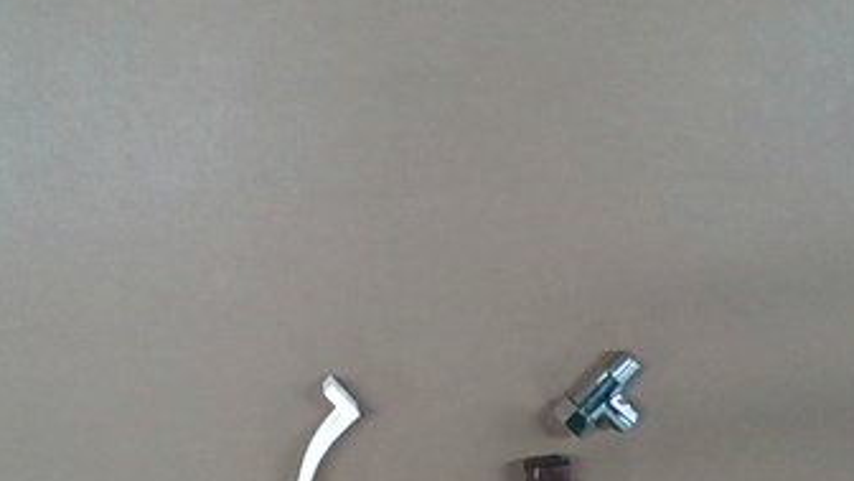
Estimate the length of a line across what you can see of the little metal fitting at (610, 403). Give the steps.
Real size: about 4.2 cm
Edge pixels: (588, 379), (632, 428)
Apparent size = sqrt((632 - 588)^2 + (428 - 379)^2) = 66 px
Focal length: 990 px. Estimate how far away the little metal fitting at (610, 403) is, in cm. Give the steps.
Depth = focal length * real size / apparent size = 990 * 4.2 / 66 = 63.0 cm
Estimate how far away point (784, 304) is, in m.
0.62
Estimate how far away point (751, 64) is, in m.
0.59
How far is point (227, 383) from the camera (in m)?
0.61
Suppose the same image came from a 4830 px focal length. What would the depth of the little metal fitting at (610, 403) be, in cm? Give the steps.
Depth = focal length * real size / apparent size = 4830 * 4.2 / 66 = 307.4 cm
